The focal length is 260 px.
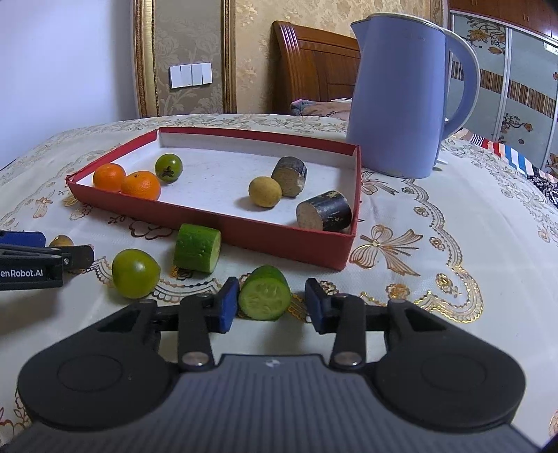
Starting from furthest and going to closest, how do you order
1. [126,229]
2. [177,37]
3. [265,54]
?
[265,54] > [177,37] > [126,229]

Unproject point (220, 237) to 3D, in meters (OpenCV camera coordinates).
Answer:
(-0.039, 0.011, 0.189)

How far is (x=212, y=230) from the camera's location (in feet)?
0.593

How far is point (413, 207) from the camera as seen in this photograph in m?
0.260

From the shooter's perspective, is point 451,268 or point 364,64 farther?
point 364,64

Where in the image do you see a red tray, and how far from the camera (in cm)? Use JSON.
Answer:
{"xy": [244, 228], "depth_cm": 18.8}

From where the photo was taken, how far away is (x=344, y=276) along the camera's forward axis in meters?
0.183

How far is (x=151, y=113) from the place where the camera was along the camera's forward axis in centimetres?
84.0

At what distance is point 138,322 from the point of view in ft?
0.238

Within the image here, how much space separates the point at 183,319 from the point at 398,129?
1.110ft

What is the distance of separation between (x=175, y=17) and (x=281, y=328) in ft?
3.503

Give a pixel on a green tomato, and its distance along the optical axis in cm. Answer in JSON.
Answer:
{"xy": [135, 273], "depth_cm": 14.9}

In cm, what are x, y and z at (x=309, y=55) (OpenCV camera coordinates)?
(18.2, -81.7, 108.3)

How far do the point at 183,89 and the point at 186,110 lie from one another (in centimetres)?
9.0

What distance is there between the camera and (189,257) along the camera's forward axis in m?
0.169

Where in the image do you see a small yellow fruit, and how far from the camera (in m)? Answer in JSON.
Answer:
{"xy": [264, 192], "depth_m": 0.238}

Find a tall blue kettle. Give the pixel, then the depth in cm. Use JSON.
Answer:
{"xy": [401, 94], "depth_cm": 28.0}

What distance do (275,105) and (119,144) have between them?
0.915 m

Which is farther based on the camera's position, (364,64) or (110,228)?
(364,64)

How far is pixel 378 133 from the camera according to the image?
0.321m

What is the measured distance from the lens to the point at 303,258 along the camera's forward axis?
19.0 centimetres
